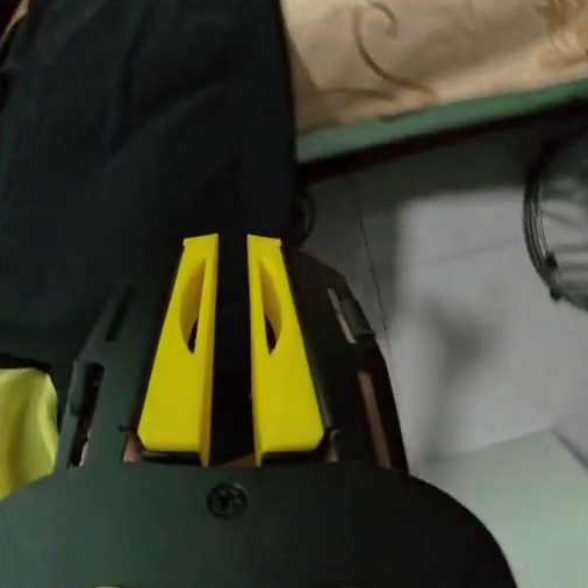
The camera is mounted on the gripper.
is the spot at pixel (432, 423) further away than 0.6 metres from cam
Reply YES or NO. YES
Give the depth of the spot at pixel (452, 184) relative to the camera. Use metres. About 0.810 metres from the camera.
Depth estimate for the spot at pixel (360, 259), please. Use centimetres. 88.7 centimetres, roughly.
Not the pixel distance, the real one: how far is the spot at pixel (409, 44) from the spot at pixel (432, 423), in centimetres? Around 85.1 centimetres.
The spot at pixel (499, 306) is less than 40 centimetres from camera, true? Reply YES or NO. NO
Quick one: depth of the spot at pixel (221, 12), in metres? Roughly 0.292 metres from the viewpoint.
